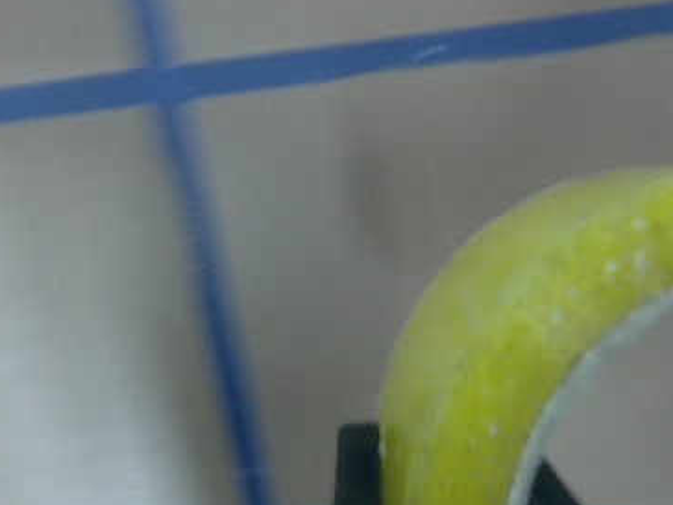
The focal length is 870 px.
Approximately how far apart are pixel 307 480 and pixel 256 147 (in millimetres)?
114

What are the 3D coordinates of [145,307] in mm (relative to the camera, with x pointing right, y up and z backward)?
(-62, -18, -285)

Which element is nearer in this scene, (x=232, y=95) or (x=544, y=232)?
(x=544, y=232)

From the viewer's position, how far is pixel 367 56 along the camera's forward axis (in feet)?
0.886

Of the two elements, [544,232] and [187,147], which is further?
[187,147]

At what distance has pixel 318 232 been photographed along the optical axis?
0.920 ft

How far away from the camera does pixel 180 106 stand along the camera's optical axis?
0.894 ft

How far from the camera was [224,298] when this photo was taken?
0.931 feet

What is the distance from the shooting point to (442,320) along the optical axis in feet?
0.462

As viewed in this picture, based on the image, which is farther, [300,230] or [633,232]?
[300,230]

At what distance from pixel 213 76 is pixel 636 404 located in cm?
17.6

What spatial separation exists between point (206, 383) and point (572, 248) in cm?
19.2

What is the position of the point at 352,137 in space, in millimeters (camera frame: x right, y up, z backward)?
(5, 36, -275)

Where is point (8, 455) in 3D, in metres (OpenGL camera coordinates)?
(-0.110, -0.069, -0.295)

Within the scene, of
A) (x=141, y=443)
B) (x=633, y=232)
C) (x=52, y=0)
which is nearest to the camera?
(x=633, y=232)

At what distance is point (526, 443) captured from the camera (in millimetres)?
118

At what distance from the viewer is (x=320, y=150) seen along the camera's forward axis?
0.275 m

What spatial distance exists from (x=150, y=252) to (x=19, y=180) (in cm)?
4.6

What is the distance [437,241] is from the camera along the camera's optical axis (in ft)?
0.919

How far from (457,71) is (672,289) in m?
0.166

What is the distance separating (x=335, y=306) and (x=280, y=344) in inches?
0.89

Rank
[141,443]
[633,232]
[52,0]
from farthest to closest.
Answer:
[141,443] > [52,0] > [633,232]

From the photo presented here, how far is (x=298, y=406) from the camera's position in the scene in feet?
0.954
